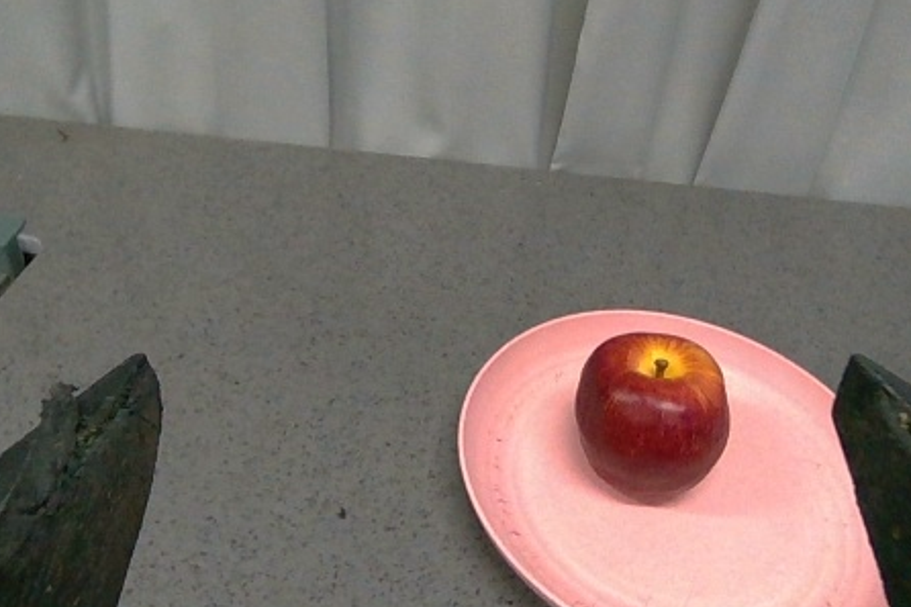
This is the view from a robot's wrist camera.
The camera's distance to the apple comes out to 395 mm.
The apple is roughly 73 mm across.
